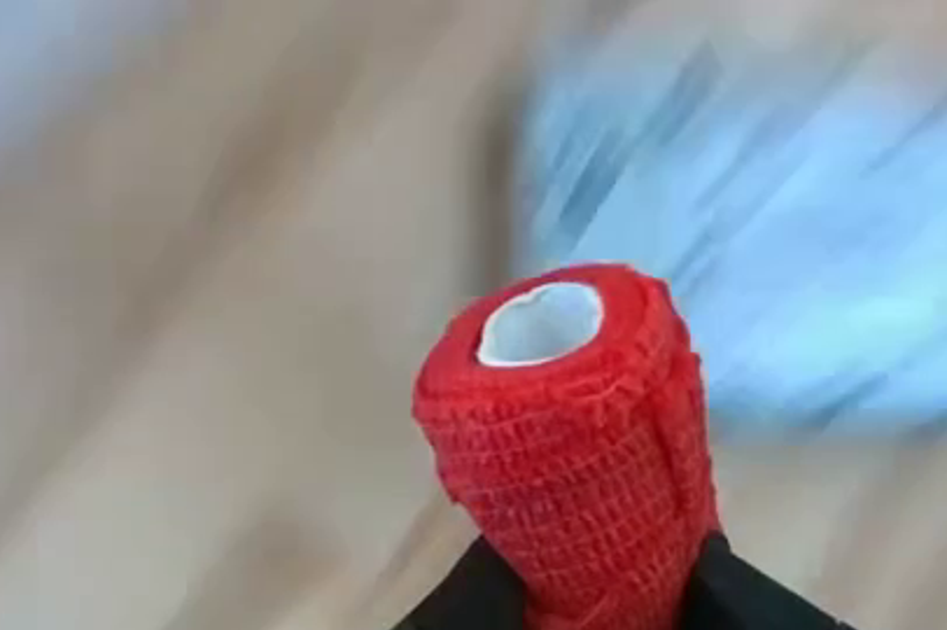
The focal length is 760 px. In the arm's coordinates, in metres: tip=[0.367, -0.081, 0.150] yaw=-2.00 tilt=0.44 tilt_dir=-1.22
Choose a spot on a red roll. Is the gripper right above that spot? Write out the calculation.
Red roll: pixel (572, 474)
Going straight down, the gripper lands at: (417, 463)
Gap right in the image ~ -0.016 m, after correcting for the viewing angle (in raw pixels, the point is right of the landing spot)
Gap up in the image ~ 0.015 m
Image right, in the arm's axes = (cos(yaw), sin(yaw)) = (cos(-2.00), sin(-2.00)) = (-0.416, -0.909)
Image up, in the arm's axes = (-sin(yaw), cos(yaw)) = (0.909, -0.416)
Move = gap right * image right + gap up * image up = -0.016 * (-0.416, -0.909) + 0.015 * (0.909, -0.416) = (0.020, 0.008) m
Goal = tip + move = (0.367, -0.081) + (0.020, 0.008) = (0.387, -0.073) m
Distance to move = sqrt(0.020**2 + 0.008**2) = 0.022 m
Lined up (within 0.02 m)? 0.022 >= 0.02, so no
